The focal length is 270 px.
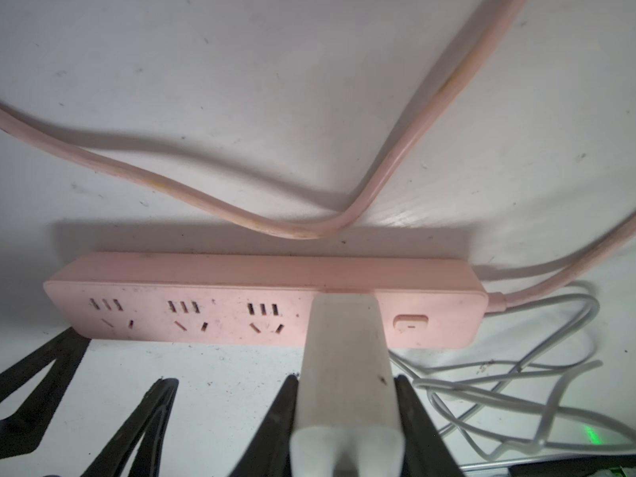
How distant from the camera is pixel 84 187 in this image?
0.146 meters

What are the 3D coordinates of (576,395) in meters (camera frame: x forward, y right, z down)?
(0.205, 0.219, 0.124)

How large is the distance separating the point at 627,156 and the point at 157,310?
23.7 cm

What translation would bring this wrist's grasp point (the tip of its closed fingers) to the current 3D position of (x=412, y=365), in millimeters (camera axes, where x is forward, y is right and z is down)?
(109, 64, 43)

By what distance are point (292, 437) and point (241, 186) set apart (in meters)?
0.103

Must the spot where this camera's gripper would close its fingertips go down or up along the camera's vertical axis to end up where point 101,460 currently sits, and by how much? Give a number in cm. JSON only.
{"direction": "down", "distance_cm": 4.9}

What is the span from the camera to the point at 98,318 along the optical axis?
157 mm

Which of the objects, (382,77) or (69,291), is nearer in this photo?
(382,77)

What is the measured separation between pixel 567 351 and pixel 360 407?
0.205m

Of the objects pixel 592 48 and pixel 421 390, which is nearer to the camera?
pixel 592 48

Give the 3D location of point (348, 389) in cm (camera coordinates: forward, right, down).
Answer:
(7.6, 0.9, 4.0)

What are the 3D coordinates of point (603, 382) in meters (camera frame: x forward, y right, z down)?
(0.193, 0.230, 0.109)

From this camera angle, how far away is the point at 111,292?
0.146m

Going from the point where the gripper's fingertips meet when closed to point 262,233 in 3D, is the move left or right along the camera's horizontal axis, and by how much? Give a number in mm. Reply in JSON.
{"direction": "left", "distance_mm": 40}

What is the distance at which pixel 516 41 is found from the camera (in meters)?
0.092

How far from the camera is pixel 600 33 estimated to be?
0.287 ft

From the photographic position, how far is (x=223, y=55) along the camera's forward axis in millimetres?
109

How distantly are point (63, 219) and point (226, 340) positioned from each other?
0.106 metres

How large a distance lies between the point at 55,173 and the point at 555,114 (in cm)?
23.1

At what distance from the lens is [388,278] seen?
0.135 m

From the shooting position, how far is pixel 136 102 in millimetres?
122

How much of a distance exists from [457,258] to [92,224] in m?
0.203

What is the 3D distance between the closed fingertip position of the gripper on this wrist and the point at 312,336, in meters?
0.021

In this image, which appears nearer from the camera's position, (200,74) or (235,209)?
(200,74)

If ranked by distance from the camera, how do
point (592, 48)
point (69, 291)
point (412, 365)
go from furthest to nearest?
point (412, 365) → point (69, 291) → point (592, 48)

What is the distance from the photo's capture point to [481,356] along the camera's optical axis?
0.625ft

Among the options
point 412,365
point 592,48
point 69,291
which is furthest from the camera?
point 412,365
